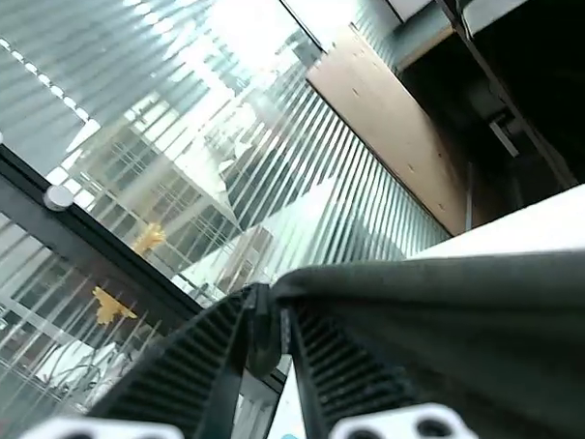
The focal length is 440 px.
I'm trying to figure out if the spot at pixel (28, 153) or the spot at pixel (234, 182) is closer to the camera. Which?
=> the spot at pixel (28, 153)
How much greater is the camera distance to the spot at pixel (138, 101) than to the spot at pixel (111, 281) (centimetres)?
=> 26.8 centimetres
Which is the more distant of the spot at pixel (347, 334) and the spot at pixel (95, 108)?
=> the spot at pixel (95, 108)
Guess how far the spot at pixel (69, 252) is from the lens. Give it in centimetres.
=> 75.8 centimetres
